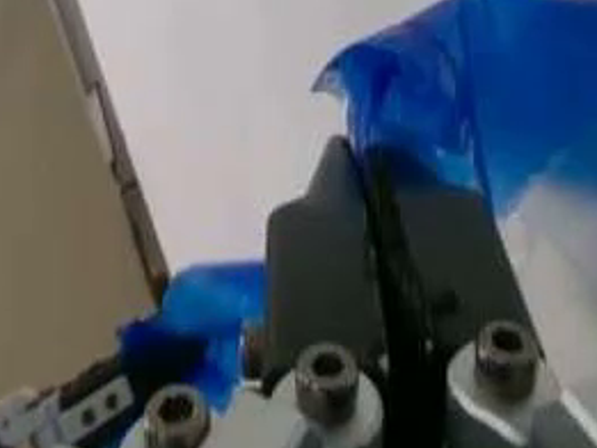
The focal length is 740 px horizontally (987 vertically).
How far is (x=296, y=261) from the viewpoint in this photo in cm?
11.0

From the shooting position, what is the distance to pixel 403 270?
0.357 feet

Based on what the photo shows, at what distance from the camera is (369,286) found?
0.11 m

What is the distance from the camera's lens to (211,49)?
747mm

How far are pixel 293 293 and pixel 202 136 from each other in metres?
0.72

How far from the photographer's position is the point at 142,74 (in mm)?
878

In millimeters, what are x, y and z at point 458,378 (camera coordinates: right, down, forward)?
(19, 14, 91)

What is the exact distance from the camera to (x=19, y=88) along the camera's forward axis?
2146 mm

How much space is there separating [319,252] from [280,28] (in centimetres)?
55.5

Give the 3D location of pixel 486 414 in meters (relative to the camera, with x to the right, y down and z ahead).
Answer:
(0.022, 0.017, 0.088)

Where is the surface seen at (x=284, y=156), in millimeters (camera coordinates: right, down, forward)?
(-15, -48, 704)

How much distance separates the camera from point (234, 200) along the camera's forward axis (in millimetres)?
802

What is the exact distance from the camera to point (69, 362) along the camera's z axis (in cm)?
215.9

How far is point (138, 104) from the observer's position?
0.91m
